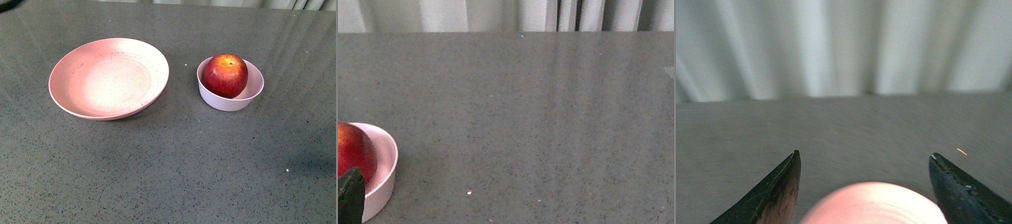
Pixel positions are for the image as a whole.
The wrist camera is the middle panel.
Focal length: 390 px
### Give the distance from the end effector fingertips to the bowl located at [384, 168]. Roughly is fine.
about 13 in

